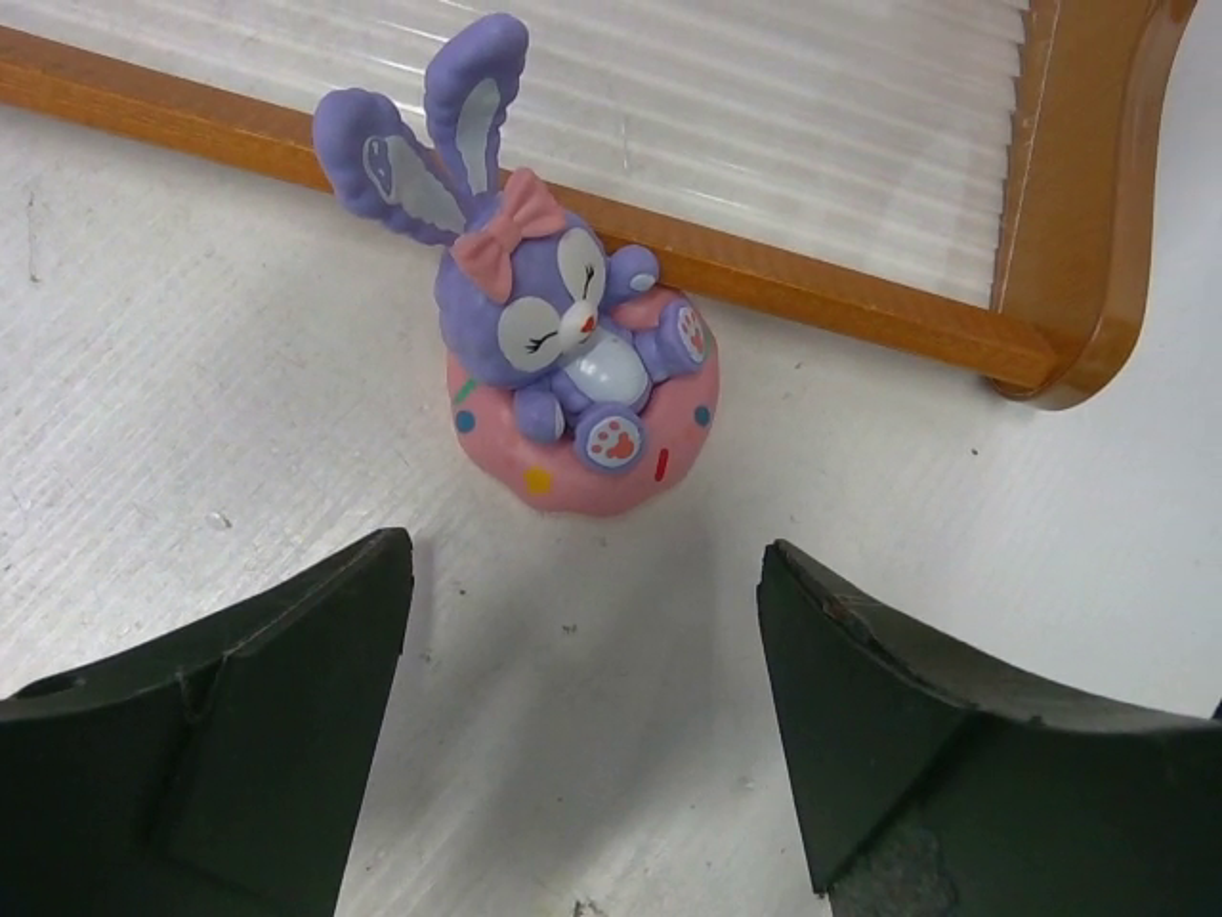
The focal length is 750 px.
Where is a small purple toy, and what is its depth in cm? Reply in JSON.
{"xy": [527, 291], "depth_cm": 13.1}
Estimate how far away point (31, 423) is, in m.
0.158
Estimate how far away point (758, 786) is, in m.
0.172
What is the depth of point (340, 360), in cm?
17.1
